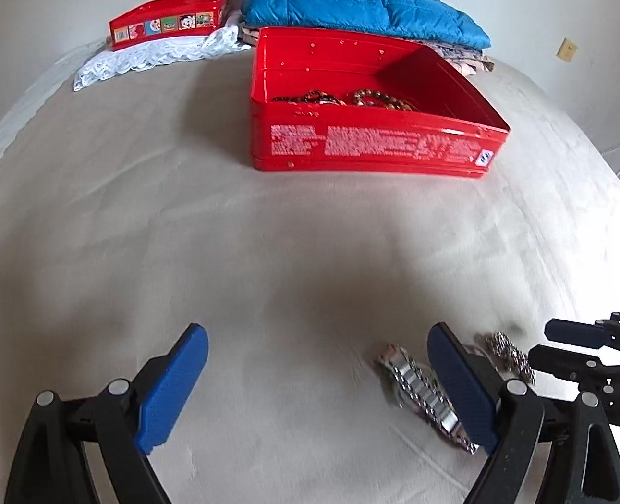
| depth of the blue quilted jacket @ x=364, y=11 | 375 mm. |
| estimated 3D distance, the open red tin box @ x=378, y=145 to the blue quilted jacket @ x=364, y=11 | 353 mm. |
| the silver metal watch @ x=421, y=392 z distance from camera | 155 mm. |
| greater camera distance (the spot at pixel x=421, y=275, the spot at pixel x=442, y=482) | The spot at pixel x=421, y=275. |
| distance the spot at pixel x=442, y=482 to the silver metal watch @ x=421, y=392 | 67 mm. |
| the open red tin box @ x=378, y=145 observed depth | 234 mm. |
| straight-line distance the spot at pixel x=416, y=353 to the spot at pixel x=350, y=137 | 171 mm. |
